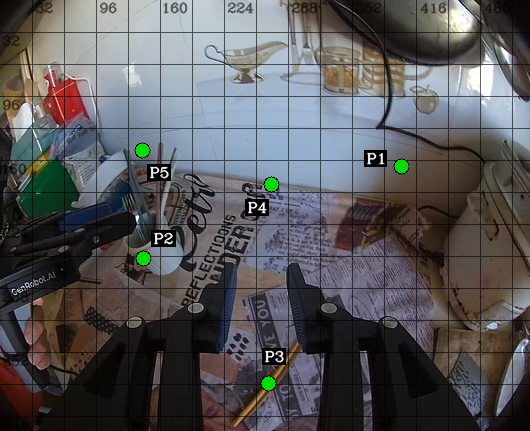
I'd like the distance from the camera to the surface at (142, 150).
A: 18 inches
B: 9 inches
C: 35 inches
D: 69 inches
A

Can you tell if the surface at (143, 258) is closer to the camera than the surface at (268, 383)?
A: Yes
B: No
B

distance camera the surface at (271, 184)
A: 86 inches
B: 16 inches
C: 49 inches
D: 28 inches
B

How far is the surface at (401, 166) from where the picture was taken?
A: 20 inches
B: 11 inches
B

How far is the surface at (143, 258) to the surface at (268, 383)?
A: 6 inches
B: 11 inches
B

